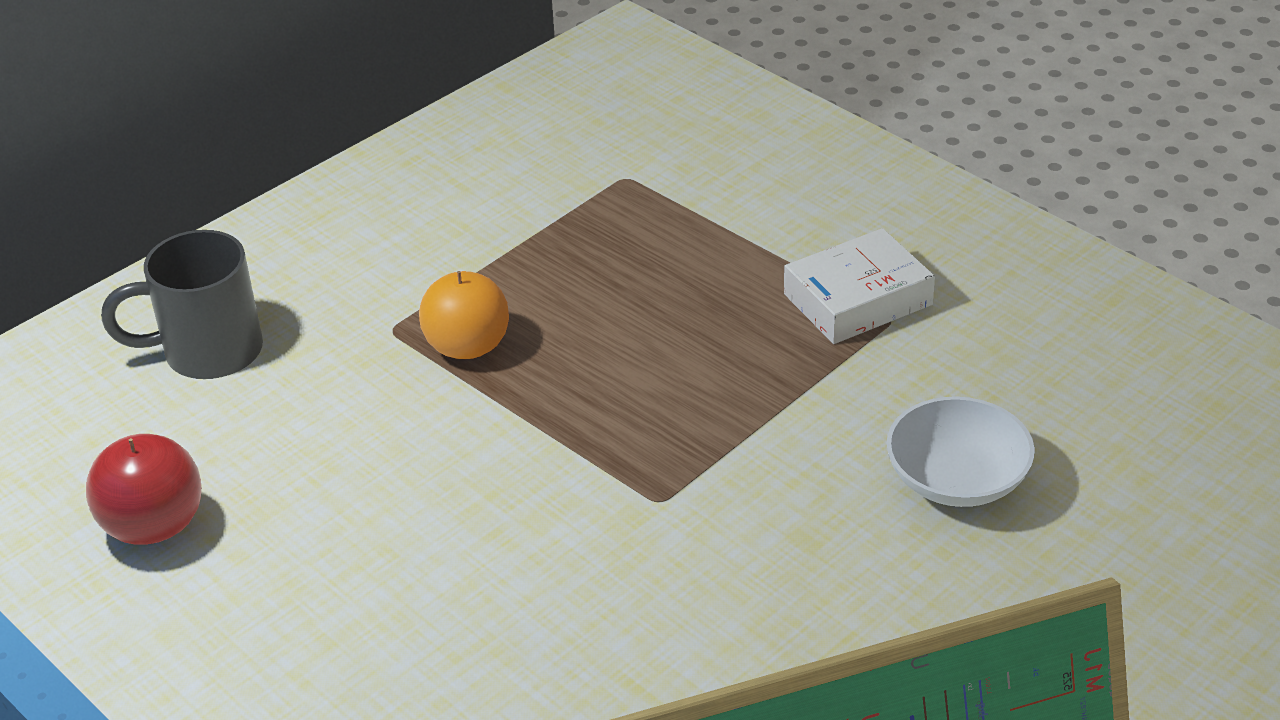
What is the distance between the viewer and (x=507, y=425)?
55.18 inches

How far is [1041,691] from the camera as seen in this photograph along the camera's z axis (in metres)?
1.012

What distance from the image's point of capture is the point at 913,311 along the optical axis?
4.840 feet

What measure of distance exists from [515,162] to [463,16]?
27.7 centimetres

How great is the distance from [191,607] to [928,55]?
6.288 ft

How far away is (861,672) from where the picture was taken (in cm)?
97.8

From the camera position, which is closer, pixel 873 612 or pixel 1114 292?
pixel 873 612

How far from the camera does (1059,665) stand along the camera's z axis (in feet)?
3.315

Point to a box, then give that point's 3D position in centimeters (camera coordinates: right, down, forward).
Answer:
(858, 285), at (15.9, -5.4, 145.8)

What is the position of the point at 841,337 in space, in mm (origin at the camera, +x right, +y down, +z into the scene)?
(146, -16, 1452)

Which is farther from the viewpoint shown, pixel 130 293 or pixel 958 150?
pixel 958 150

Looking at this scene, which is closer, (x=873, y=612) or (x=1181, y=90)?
(x=873, y=612)

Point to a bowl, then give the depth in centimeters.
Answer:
(960, 450), 136.1 centimeters

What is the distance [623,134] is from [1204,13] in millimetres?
1637

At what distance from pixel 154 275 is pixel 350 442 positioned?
0.634 feet

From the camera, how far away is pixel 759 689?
0.965 meters

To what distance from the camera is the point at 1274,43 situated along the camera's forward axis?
2.947 meters

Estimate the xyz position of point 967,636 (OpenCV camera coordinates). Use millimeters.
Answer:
(161, 136, 990)

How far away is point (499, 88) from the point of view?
172.4cm
